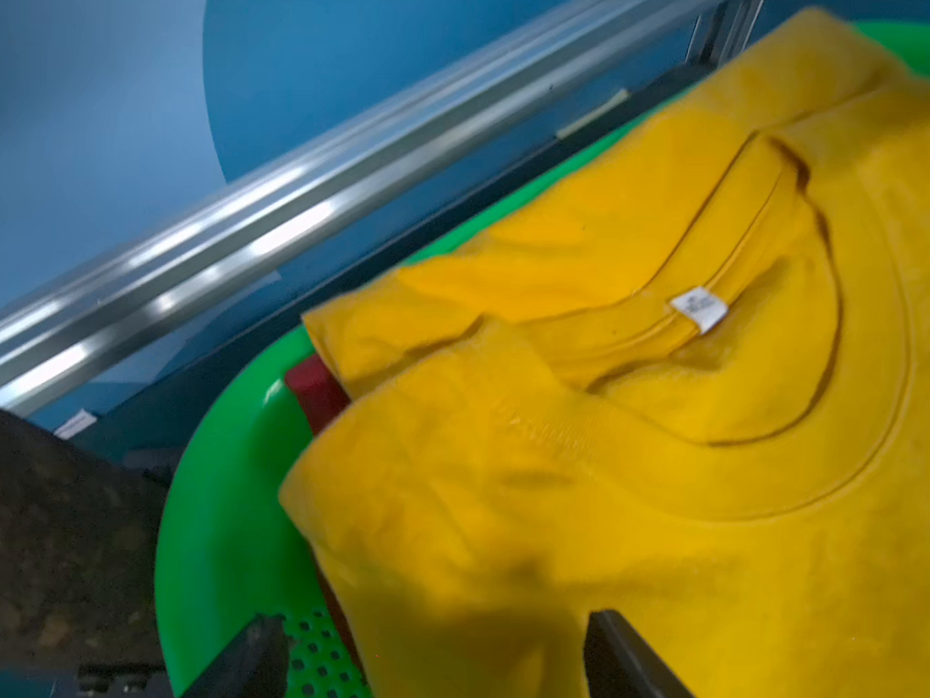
Work out how far left or right the green basket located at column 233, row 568 is from the claw. Use centimetres.
=> left: 5.9
Please estimate how far the green basket lies ahead of the gripper tips along its pointing axis. Use centimetres. Just the number.
=> 3.0
